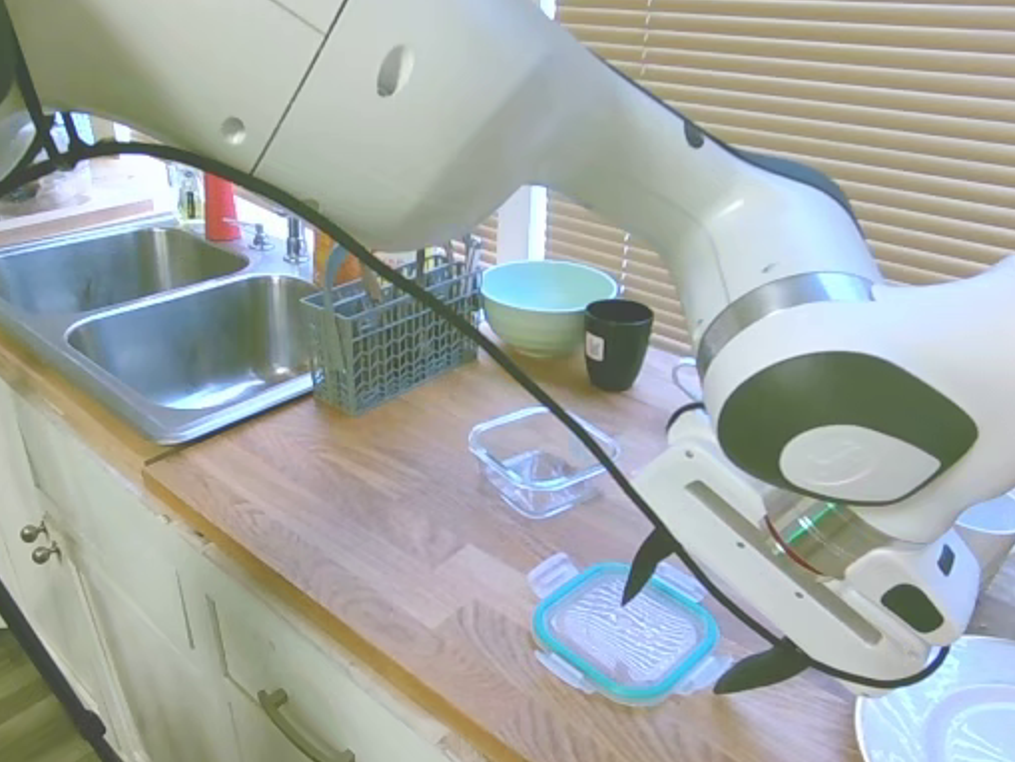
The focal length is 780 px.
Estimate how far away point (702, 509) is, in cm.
48.7
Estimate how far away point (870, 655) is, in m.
0.453
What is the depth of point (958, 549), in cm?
43.2
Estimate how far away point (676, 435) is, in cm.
49.0
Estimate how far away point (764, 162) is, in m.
0.394
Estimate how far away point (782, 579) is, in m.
0.470
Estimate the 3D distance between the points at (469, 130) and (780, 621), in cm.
38.5
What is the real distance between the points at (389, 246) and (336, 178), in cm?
3.7
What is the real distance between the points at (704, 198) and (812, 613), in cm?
25.8
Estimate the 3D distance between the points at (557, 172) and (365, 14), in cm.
16.4
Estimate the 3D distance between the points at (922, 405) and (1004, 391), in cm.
4.0
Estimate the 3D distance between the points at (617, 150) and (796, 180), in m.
0.102
